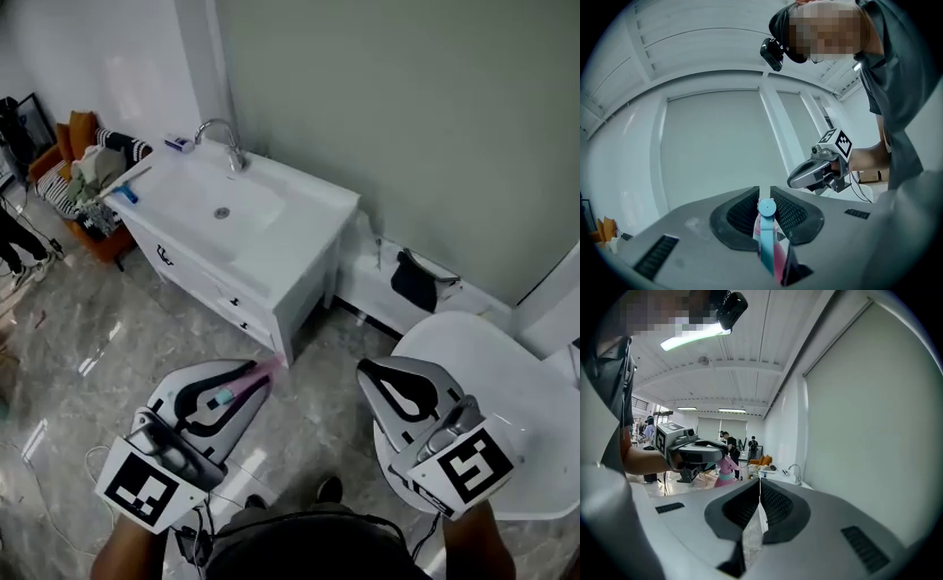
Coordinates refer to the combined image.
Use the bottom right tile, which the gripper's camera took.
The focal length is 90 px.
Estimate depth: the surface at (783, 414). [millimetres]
1823 mm
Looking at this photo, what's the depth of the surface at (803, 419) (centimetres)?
120.9 cm
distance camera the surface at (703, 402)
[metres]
2.896 m
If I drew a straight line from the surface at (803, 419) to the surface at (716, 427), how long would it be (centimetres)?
414.3 cm
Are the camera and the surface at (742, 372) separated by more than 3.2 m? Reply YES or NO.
NO
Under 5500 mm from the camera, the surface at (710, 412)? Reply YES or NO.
YES
